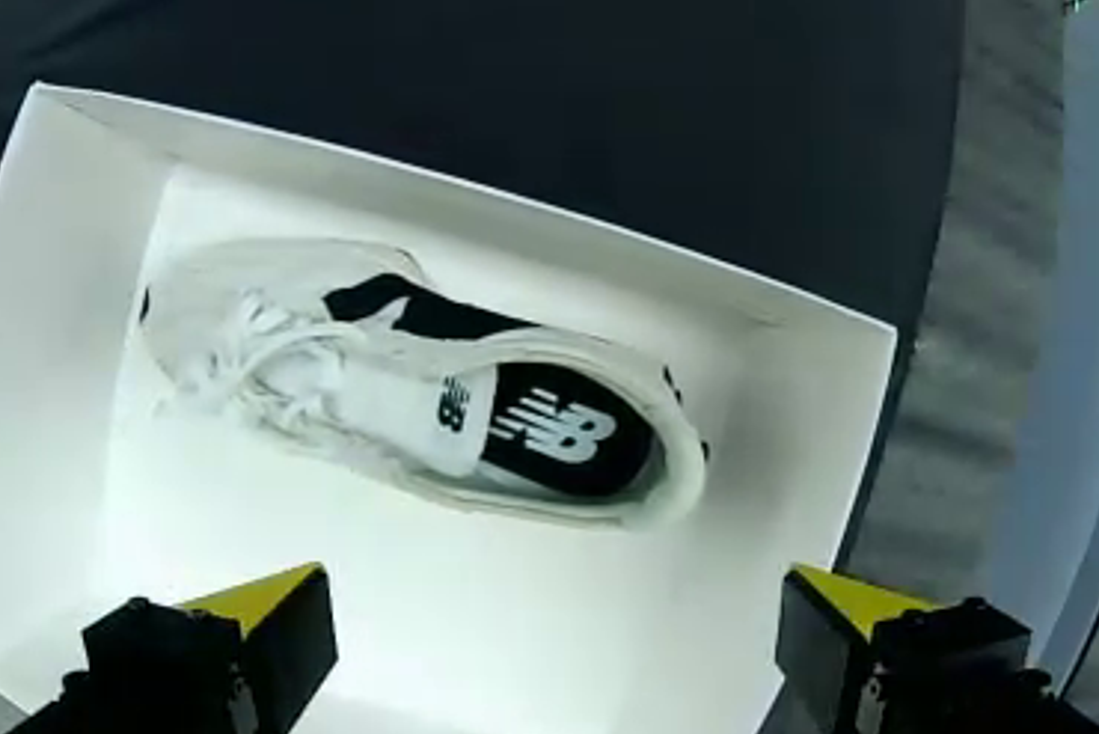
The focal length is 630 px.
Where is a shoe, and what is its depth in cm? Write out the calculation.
Pixel: (316, 340)
Edge pixels: (389, 480), (456, 305)
Apparent size = √((456 − 389)² + (480 − 305)²) = 187 px
Real size ≈ 8.2 cm
Depth = focal length × real size / apparent size = 630 × 8.2 / 187 = 27.6 cm
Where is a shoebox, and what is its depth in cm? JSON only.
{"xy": [536, 717], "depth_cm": 34.9}
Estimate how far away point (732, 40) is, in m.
0.35
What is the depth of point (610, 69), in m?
0.34
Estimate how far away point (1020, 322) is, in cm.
37.0
